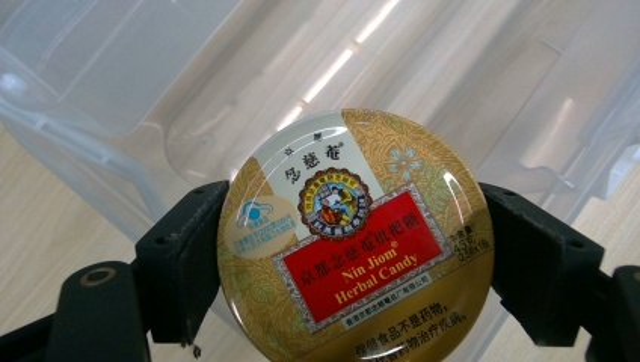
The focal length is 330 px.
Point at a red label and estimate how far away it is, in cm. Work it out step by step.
Pixel: (340, 270)
Edges: (300, 291), (426, 222)
Span in the image = sqrt((426 - 300)^2 + (291 - 222)^2) = 144 px
Real span ≈ 3.4 cm
Depth = focal length * real span / span in the image = 330 * 3.4 / 144 = 7.8 cm
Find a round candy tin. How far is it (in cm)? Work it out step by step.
Pixel: (356, 237)
Edges: (219, 235), (491, 235)
Span in the image = 491 - 219 = 272 px
Real span ≈ 6.6 cm
Depth = focal length * real span / span in the image = 330 * 6.6 / 272 = 8.0 cm
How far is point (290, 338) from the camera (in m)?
0.075
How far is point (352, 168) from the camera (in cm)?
7.9
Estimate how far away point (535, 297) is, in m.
0.073
